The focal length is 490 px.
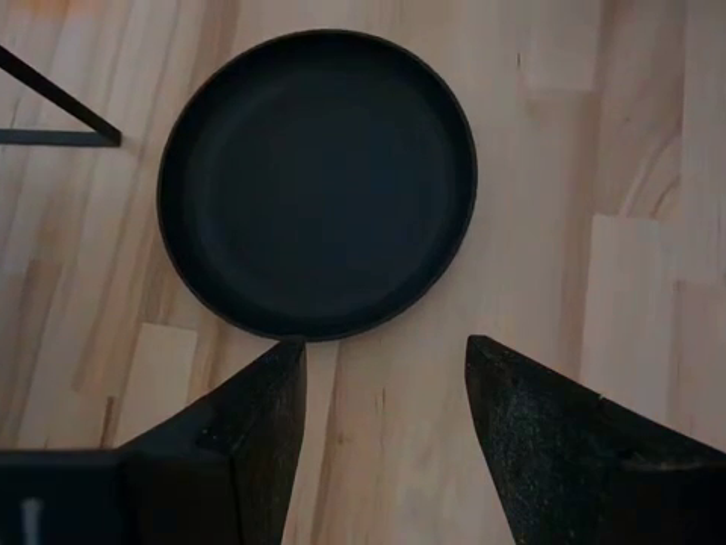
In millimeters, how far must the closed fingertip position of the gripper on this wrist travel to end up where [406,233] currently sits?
196

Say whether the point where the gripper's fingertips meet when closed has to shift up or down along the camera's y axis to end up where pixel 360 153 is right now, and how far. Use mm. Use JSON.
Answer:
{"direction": "up", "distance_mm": 96}

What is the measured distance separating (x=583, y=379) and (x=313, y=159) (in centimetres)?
20.9

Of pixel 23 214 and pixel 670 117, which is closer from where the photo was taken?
pixel 670 117

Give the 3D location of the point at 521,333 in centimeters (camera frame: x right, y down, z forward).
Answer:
(9.2, 3.6, 28.9)

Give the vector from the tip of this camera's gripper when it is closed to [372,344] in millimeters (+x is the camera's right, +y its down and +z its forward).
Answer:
(-1, 23, 188)

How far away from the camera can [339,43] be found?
31.2 centimetres

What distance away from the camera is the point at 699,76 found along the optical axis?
0.304 meters

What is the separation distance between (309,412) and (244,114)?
198 millimetres

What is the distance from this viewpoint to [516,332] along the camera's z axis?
0.948 feet

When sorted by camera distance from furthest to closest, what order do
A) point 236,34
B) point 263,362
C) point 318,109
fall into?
point 236,34
point 318,109
point 263,362

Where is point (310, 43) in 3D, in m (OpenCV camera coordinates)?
(-0.034, -0.147, 0.315)

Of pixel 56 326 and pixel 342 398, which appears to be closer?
pixel 342 398

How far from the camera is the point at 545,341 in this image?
11.27 inches

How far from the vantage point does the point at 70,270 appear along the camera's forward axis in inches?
13.11

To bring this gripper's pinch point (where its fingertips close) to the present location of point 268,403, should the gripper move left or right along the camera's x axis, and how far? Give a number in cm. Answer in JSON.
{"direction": "left", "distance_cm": 2.1}

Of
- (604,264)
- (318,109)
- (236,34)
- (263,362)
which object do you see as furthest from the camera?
(236,34)

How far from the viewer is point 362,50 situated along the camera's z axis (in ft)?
1.020

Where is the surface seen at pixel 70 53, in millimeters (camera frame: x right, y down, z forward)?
(-225, -168, 368)

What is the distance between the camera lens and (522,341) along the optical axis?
0.288 meters

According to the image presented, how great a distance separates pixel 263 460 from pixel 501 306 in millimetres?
243

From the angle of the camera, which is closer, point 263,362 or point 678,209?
point 263,362

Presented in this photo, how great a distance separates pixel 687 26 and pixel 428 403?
0.934 feet

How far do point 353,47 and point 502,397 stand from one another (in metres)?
0.281

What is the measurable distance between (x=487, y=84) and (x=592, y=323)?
0.164 metres

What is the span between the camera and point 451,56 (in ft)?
1.074

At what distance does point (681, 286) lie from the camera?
0.928 ft
